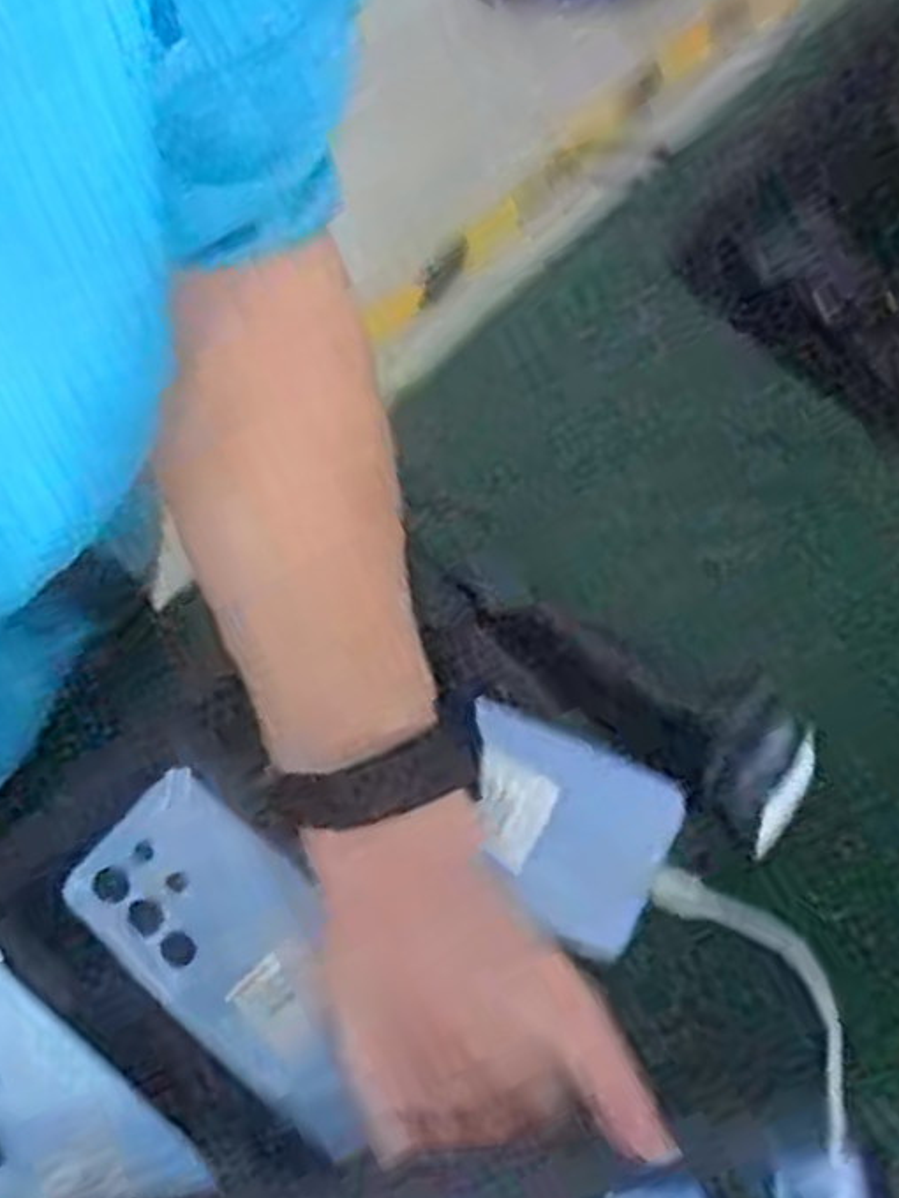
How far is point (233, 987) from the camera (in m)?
0.587
